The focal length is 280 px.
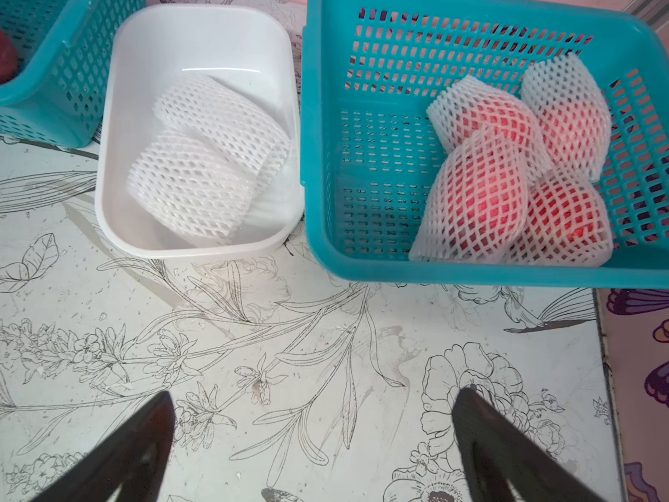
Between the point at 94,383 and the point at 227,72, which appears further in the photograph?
the point at 227,72

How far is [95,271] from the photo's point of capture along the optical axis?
0.808ft

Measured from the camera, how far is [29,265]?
23.7cm

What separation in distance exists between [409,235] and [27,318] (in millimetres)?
363

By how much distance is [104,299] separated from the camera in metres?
0.241

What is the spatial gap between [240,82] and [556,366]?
1.460ft

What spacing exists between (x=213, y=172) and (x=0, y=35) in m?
0.270

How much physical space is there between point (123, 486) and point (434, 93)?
1.324 ft

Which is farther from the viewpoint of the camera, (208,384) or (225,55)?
(225,55)

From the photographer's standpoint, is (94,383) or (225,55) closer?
(94,383)

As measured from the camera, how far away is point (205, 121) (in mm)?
264

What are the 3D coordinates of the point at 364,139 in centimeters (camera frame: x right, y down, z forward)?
(3.4, -12.3, 33.4)

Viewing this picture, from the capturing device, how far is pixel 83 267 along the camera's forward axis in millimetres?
245

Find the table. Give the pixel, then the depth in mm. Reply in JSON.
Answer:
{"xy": [223, 347], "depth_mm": 249}

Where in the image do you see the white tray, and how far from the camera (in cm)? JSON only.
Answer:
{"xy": [201, 35], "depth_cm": 29.3}

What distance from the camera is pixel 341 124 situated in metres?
0.335

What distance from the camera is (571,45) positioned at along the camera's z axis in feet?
1.035

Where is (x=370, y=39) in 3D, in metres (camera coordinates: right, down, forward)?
(0.036, -0.202, 0.290)

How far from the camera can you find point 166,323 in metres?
0.246
